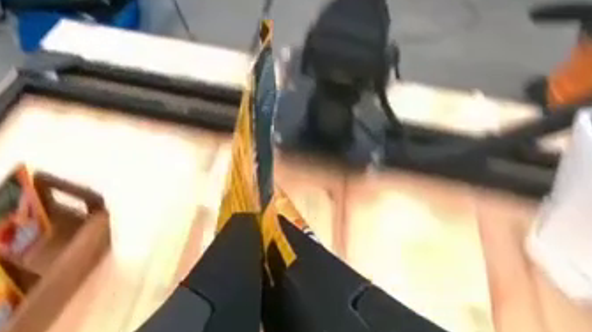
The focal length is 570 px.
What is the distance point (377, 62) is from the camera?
1.924 feet

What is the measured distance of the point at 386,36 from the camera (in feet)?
1.886

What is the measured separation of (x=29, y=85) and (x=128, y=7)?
1780 millimetres

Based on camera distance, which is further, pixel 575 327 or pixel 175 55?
pixel 175 55

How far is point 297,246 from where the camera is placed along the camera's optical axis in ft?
0.296

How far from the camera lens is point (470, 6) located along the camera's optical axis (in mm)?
3129

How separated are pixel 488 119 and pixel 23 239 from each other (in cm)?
57.3

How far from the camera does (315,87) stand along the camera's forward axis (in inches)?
24.65

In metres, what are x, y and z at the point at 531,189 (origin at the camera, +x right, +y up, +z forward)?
(0.247, -0.025, 0.658)

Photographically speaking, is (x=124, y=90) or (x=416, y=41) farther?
(x=416, y=41)

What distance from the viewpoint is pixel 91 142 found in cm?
61.2

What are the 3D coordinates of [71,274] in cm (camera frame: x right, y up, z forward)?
(-18.4, -8.9, 44.9)

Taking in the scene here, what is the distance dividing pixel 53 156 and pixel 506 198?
490 millimetres

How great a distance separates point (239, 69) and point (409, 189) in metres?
0.274

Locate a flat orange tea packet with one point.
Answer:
(255, 140)

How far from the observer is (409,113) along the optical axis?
2.442 feet

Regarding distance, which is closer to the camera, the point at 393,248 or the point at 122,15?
the point at 393,248

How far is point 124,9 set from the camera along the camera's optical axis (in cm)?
228.0
